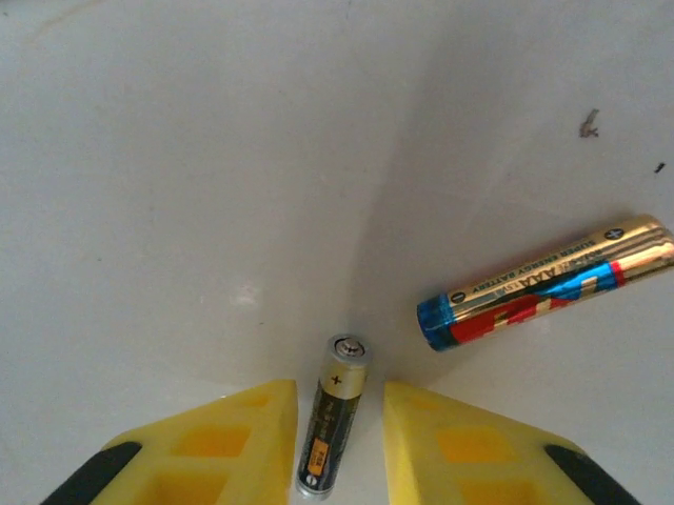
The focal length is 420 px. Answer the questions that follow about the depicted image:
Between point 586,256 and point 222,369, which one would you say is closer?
point 586,256

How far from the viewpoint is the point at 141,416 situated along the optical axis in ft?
0.360

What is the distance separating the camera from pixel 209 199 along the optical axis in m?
0.084

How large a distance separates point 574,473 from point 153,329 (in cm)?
8.8

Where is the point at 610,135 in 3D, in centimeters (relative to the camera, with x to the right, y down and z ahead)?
(4.5, -1.9, 6.7)

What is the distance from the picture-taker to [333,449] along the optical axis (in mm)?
91

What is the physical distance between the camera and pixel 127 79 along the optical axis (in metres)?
0.078

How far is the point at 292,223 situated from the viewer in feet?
0.270

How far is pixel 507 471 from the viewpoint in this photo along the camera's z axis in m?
0.058

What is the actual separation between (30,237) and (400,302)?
0.086 meters

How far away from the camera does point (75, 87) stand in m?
0.080

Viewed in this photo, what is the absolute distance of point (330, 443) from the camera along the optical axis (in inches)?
3.57

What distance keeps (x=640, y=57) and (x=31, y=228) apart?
0.123m

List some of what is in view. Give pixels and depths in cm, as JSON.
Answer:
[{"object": "black-gold battery", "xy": [335, 426], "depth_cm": 8.9}]

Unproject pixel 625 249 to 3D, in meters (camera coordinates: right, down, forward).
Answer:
(0.047, 0.000, 0.067)

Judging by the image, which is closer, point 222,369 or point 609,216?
point 609,216
